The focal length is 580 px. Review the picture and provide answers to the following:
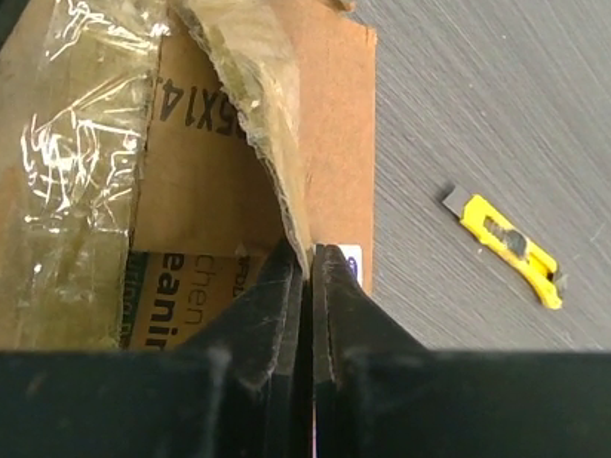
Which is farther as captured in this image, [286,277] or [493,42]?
[493,42]

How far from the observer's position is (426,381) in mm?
34

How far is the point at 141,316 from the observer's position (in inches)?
5.35

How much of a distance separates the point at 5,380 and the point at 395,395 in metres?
0.022

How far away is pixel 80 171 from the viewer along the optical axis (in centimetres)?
13.1

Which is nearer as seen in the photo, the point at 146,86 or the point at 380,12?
the point at 146,86

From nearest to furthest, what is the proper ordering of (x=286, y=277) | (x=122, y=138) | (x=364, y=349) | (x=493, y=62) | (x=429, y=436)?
1. (x=429, y=436)
2. (x=364, y=349)
3. (x=286, y=277)
4. (x=122, y=138)
5. (x=493, y=62)

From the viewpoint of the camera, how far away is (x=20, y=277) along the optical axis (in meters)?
0.127

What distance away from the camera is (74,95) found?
5.14 inches

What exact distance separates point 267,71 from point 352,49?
0.049 meters

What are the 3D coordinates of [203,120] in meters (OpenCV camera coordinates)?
(-0.025, -0.026, 0.141)

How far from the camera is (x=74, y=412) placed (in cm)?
3.3

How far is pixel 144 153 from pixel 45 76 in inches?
1.07

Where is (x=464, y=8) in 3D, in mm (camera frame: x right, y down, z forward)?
(105, -145, 370)

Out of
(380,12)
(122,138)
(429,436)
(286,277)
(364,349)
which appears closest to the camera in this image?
(429,436)

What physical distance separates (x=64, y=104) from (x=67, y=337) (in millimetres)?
51

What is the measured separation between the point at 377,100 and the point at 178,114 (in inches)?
7.86

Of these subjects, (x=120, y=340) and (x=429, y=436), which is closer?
(x=429, y=436)

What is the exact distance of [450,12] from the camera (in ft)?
1.181

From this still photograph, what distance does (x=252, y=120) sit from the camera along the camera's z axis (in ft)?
0.416

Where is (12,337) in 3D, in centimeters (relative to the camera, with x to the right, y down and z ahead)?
(-6.2, 2.3, 12.5)

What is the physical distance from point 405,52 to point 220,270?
0.775 feet

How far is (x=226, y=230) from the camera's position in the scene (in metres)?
0.141
